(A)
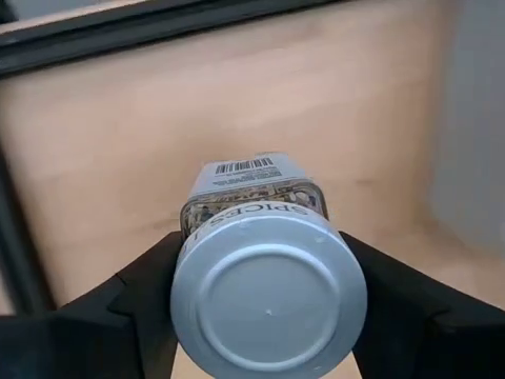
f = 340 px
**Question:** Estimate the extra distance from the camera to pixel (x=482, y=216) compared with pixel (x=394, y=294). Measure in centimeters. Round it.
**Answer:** 14cm

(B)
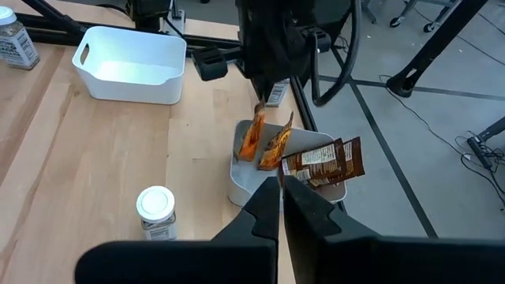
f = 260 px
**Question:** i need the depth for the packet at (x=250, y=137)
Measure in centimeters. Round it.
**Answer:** 42cm

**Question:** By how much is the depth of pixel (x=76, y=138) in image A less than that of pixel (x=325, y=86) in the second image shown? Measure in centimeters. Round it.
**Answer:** 189cm

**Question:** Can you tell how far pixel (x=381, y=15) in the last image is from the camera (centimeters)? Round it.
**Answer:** 332cm

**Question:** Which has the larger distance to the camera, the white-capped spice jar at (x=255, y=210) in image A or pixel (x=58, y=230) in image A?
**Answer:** pixel (x=58, y=230) in image A

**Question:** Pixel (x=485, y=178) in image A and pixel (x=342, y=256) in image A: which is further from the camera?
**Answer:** pixel (x=485, y=178) in image A

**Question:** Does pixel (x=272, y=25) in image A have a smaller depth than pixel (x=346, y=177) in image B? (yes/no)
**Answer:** yes

